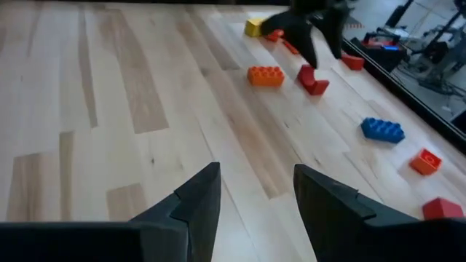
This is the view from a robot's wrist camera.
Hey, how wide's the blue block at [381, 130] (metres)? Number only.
0.035
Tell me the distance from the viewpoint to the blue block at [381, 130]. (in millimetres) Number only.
406
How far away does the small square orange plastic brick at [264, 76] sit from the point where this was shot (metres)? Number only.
0.434
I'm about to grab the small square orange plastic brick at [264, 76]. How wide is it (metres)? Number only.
0.036
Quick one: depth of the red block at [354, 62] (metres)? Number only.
0.554
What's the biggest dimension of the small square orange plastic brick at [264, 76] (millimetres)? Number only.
68
